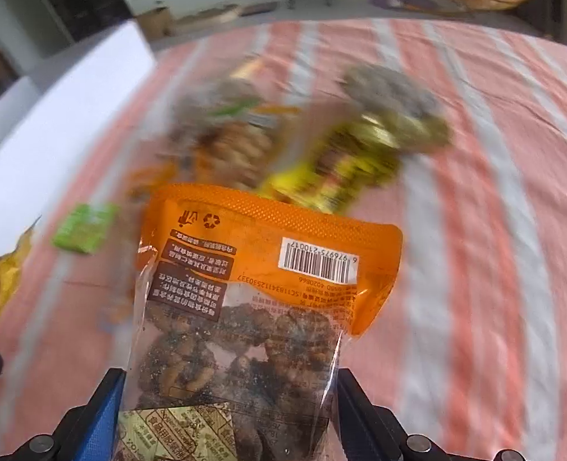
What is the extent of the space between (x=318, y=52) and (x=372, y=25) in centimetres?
12.7

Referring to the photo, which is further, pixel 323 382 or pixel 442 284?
pixel 442 284

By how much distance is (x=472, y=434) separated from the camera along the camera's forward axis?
0.137 meters

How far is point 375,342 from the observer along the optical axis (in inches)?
6.93

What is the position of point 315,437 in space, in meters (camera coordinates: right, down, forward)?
(0.011, 0.060, 0.089)

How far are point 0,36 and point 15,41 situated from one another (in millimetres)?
218

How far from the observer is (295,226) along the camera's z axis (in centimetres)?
11.5

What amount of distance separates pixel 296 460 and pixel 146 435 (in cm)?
4.5

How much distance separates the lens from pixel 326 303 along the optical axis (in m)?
0.107

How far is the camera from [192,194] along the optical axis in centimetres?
11.3

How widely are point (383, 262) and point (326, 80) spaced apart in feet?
0.974

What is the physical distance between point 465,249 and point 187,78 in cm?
40.9

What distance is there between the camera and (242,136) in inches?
11.15

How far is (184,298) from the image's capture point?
0.101 metres

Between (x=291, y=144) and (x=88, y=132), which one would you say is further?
(x=88, y=132)

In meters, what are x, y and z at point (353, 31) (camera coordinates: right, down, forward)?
(0.111, -0.289, 0.437)

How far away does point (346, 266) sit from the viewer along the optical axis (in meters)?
0.113

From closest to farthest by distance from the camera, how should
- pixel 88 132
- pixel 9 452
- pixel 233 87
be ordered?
1. pixel 9 452
2. pixel 233 87
3. pixel 88 132

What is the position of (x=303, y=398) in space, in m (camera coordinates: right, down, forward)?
(0.007, 0.049, 0.093)

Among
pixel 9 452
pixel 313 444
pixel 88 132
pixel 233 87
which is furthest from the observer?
pixel 88 132

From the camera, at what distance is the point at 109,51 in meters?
0.445

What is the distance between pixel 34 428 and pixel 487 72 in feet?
1.821

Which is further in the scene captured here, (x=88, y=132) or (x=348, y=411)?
(x=88, y=132)
